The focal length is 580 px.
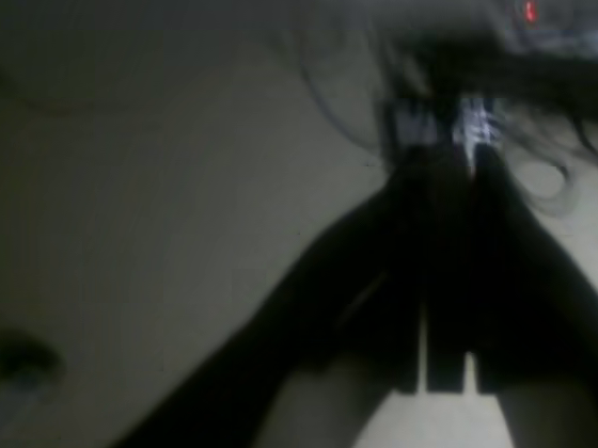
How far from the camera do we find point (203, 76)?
125 mm

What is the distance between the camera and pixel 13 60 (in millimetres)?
124

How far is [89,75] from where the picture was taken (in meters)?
0.125

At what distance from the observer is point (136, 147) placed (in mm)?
129

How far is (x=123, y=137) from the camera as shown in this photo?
129mm

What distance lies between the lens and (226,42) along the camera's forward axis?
0.403ft
